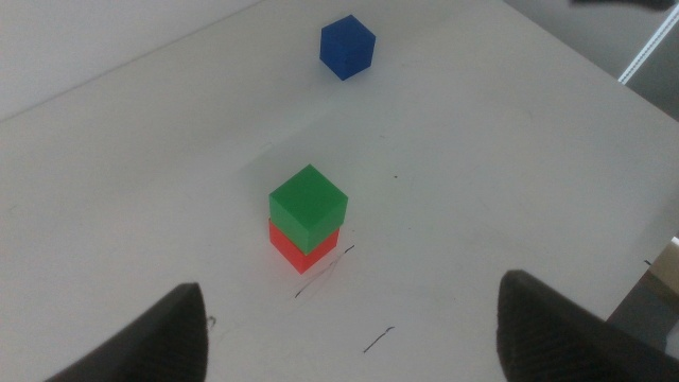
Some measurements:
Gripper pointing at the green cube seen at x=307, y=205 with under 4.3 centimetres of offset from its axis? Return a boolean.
False
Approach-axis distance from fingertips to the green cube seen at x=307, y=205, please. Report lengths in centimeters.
28.2
